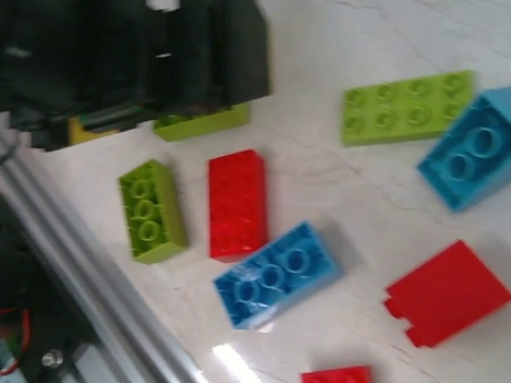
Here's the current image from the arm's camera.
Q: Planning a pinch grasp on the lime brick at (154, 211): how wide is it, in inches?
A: 1.5 in, roughly.
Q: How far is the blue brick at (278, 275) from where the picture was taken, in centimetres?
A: About 23.3 cm from the camera.
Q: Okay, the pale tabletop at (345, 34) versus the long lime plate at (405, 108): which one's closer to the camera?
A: The long lime plate, it seems.
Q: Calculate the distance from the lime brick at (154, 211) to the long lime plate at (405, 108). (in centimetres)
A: Looks like 15.8 cm.
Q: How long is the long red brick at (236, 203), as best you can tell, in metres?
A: 0.065 m end to end.
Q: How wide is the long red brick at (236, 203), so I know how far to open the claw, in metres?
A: About 0.035 m.
